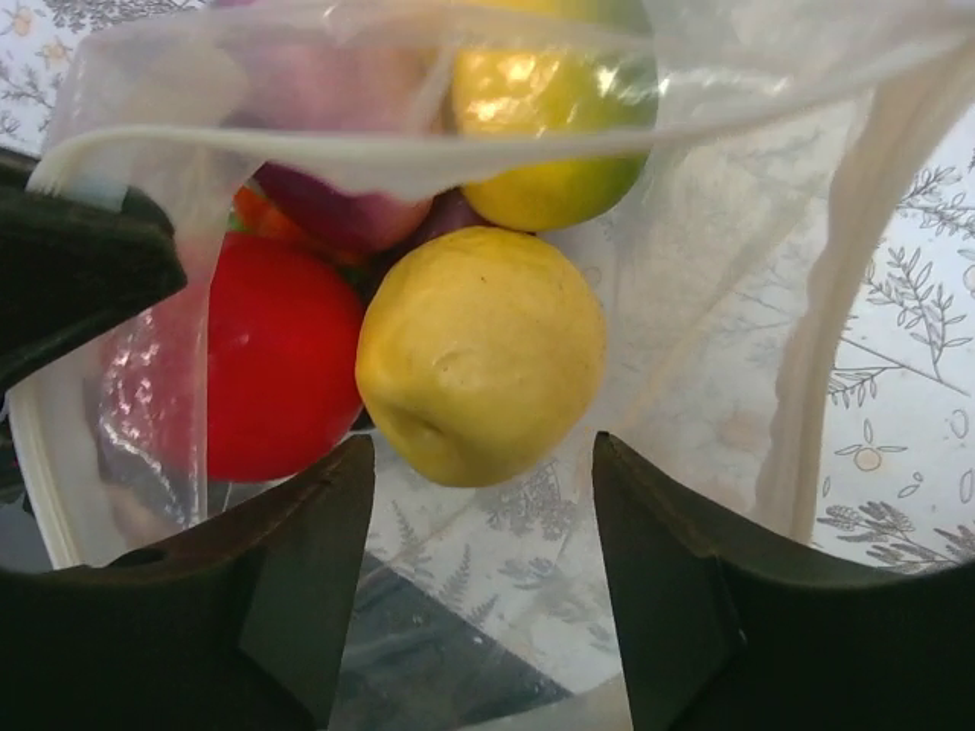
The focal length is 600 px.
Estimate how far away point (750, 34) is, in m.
0.224
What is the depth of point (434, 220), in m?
0.200
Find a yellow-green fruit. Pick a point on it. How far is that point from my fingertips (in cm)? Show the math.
Where the fingertips would meet: pixel (482, 449), depth ≈ 14.9 cm
Yellow-green fruit: pixel (482, 357), depth ≈ 15.3 cm
Ahead = object depth − fingertip depth = 15.3 − 14.9 = 0.4 cm
Right of the fingertips ≈ 0.0 cm
Down from the fingertips ≈ -2.3 cm
Straight-line distance = √(ahead² + right² + down²) = √(0.4² + 0.0² + (-2.3)²) = 2.3 cm
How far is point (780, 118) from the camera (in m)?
0.225
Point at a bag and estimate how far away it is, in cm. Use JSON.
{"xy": [803, 107], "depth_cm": 22.3}
